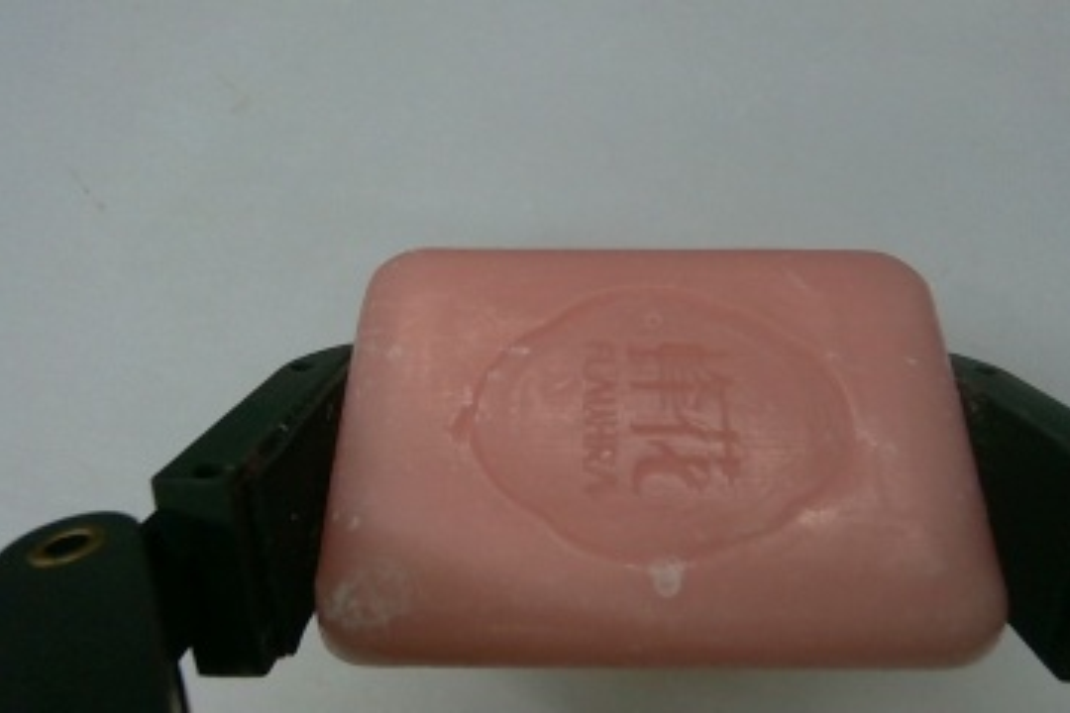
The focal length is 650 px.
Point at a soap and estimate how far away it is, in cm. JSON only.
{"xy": [655, 476], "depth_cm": 7.2}
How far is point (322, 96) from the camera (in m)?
0.273
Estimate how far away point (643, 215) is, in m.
0.225
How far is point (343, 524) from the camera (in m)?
0.072
